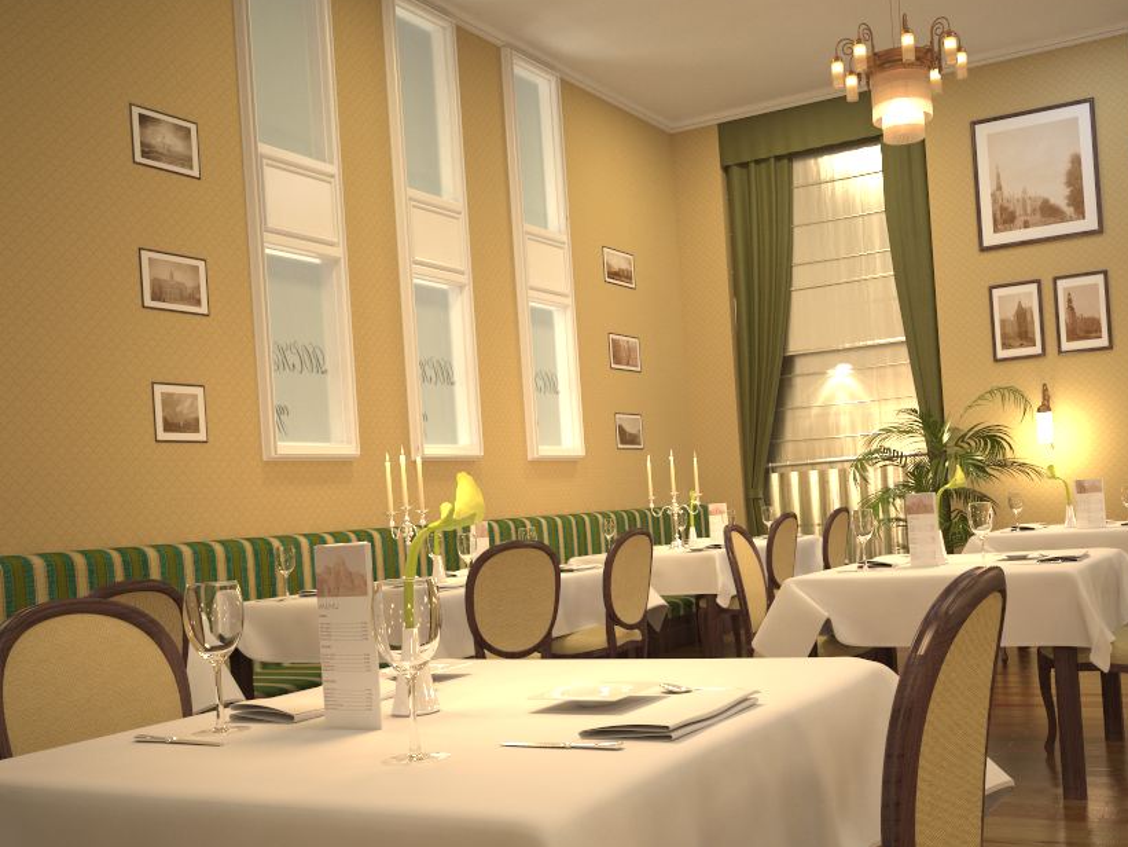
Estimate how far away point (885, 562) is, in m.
4.756
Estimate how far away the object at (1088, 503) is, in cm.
687.4
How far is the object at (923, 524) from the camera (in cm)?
458.4
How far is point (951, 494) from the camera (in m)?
4.607
